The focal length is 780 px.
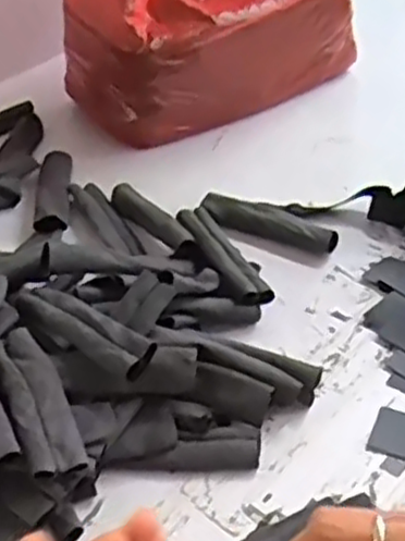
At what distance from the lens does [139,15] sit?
33.98 inches

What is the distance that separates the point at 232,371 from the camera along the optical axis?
621 millimetres

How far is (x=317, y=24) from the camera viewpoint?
101.3 centimetres

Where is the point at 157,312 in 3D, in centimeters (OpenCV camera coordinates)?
(-3.7, 3.5, 65.0)

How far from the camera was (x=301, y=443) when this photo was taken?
0.61m

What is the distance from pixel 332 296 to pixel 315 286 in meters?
0.02

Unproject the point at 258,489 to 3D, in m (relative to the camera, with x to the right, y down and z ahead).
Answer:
(0.042, 0.165, 0.584)

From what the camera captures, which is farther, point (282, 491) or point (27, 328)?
point (27, 328)

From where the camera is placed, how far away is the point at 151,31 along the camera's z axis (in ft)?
2.82

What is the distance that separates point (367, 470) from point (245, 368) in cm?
12.4

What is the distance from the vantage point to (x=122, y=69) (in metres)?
0.89

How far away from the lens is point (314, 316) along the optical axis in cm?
72.8

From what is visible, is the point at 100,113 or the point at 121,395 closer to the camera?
the point at 121,395

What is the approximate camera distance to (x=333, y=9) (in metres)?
1.02

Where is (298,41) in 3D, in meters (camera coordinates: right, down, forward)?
(0.124, -0.292, 1.003)

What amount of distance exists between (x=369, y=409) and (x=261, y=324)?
0.13 metres

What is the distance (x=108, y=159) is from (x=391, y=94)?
0.55 m

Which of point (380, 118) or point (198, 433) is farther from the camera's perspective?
point (380, 118)

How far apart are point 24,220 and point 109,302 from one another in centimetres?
25.2

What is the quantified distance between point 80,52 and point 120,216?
0.23 meters

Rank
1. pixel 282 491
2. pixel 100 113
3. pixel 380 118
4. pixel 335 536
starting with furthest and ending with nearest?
pixel 380 118 → pixel 100 113 → pixel 282 491 → pixel 335 536

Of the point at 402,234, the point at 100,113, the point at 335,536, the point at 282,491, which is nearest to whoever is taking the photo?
the point at 335,536

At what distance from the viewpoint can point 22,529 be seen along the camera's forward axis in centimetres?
54.3
